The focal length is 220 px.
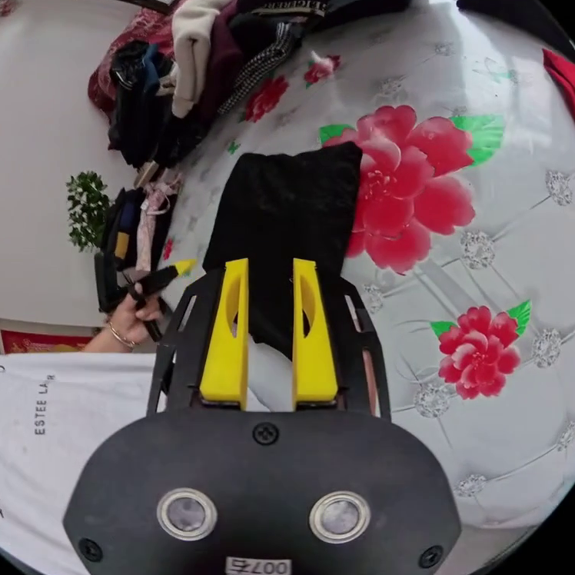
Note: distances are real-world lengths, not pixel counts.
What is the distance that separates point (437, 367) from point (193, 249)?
526 millimetres

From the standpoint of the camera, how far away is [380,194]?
0.21m

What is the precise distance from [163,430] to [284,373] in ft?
0.81

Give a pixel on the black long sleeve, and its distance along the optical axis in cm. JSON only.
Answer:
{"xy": [280, 214], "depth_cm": 29.2}

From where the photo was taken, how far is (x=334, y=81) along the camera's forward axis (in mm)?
249

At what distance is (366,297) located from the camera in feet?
0.72

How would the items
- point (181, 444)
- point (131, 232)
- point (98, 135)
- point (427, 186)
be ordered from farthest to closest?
point (98, 135) > point (131, 232) > point (427, 186) > point (181, 444)

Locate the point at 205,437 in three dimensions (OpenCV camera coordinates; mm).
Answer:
(-19, 38, 44)

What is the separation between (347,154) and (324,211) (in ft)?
0.25

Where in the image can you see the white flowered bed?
[526,259]

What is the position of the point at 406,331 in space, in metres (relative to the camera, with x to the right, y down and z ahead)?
(0.114, 0.043, 0.191)

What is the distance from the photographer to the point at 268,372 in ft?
0.96

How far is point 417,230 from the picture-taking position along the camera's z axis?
0.612 feet

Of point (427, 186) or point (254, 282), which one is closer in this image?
point (427, 186)

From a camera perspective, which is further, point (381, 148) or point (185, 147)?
point (185, 147)

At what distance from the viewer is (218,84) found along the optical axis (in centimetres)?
33.7

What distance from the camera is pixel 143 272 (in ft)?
2.02

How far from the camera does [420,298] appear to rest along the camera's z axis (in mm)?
183

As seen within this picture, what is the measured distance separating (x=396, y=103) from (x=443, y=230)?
17.3 centimetres
